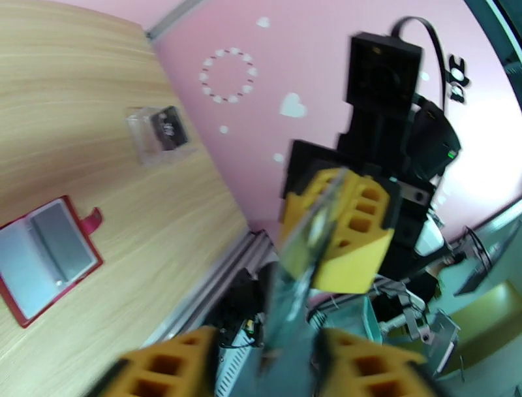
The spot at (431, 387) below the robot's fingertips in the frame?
Yes
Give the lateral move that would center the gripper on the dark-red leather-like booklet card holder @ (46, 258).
Left: 24.3 cm
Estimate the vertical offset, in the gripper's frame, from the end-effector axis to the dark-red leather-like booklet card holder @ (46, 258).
Down: 7.1 cm
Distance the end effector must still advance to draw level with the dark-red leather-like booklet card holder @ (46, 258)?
11.4 cm
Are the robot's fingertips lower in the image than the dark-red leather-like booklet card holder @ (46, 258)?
Yes
